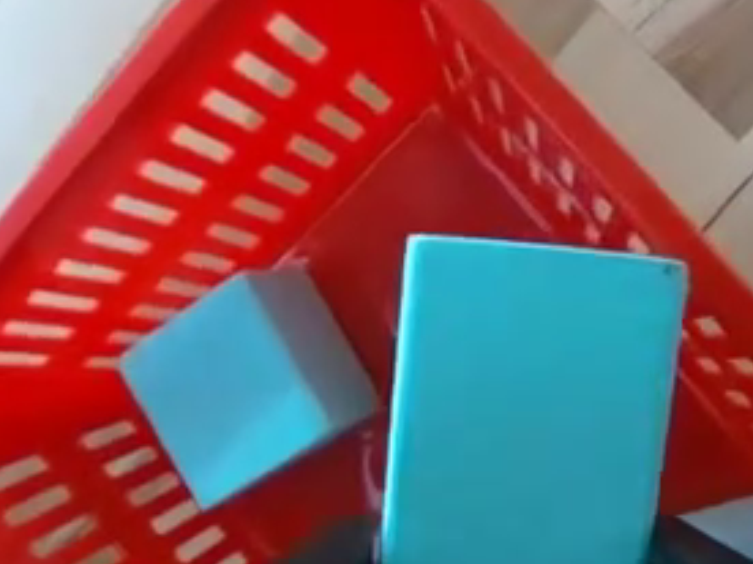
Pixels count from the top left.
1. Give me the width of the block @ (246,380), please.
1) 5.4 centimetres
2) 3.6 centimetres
2
